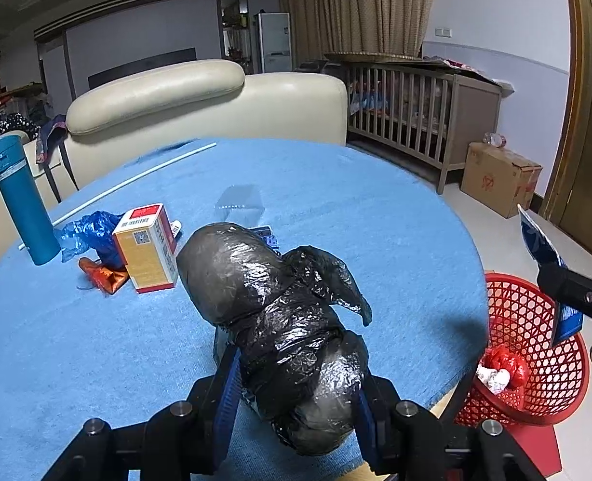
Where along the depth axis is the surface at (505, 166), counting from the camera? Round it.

about 152 centimetres

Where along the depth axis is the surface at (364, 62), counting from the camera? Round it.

about 206 centimetres

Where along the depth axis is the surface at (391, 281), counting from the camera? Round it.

about 30 centimetres

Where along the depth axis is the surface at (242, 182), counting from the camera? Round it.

about 53 centimetres

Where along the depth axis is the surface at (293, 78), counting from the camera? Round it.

about 85 centimetres

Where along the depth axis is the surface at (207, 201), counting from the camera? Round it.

about 47 centimetres

